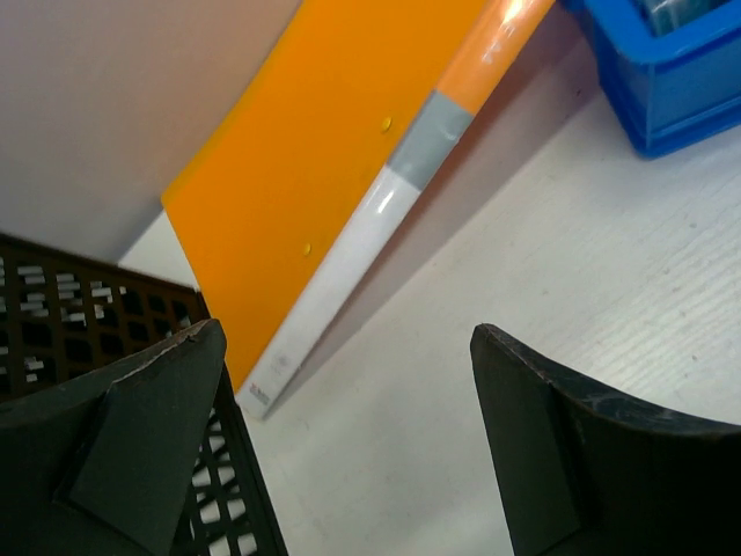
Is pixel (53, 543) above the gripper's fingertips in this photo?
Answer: No.
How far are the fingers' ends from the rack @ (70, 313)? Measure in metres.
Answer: 0.203
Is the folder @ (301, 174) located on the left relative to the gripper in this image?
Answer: Yes.
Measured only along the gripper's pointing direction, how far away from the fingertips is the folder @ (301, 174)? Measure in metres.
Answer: 0.157
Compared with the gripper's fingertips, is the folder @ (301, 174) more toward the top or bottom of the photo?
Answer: Top.
